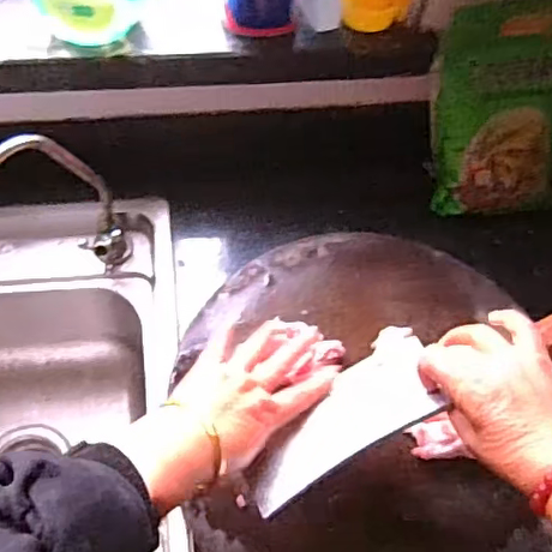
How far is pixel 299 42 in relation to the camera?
68.4 cm

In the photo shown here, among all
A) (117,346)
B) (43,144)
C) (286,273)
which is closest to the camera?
(43,144)

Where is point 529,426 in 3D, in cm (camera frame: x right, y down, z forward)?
(16.0, 9.5, 43.6)

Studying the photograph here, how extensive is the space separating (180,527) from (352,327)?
0.241m

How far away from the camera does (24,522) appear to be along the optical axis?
1.046ft

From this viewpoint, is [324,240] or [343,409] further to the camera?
[324,240]

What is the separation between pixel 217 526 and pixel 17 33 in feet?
1.651

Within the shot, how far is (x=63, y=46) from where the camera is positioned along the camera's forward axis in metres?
0.661

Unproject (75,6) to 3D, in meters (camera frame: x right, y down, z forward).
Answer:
(-0.186, -0.248, 0.613)

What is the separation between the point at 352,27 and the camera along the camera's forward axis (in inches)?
26.99

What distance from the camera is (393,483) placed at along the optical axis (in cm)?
58.0

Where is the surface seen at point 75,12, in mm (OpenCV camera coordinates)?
(-186, -243, 615)

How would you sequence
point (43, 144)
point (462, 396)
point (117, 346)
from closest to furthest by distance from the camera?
1. point (462, 396)
2. point (43, 144)
3. point (117, 346)

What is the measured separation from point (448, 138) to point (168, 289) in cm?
34.4

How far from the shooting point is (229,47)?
68.2cm

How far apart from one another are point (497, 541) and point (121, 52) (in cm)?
55.9

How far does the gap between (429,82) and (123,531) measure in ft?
1.829

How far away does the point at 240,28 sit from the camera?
660 mm

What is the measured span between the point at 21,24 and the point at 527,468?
60.2 centimetres

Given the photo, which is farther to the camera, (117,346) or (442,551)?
(117,346)

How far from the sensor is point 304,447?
0.517m

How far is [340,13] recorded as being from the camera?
676 mm
